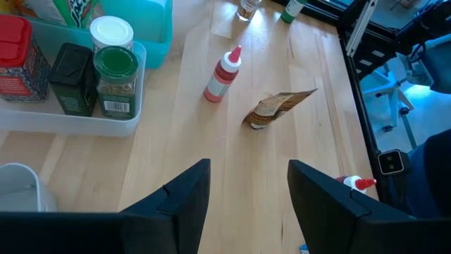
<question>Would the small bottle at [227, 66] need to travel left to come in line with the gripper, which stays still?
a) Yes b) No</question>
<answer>b</answer>
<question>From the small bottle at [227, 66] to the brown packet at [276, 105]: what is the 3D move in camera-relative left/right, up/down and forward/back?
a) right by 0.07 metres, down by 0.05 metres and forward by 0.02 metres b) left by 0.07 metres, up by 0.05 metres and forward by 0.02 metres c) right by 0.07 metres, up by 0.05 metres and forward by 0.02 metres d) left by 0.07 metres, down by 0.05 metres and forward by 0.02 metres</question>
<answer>a</answer>
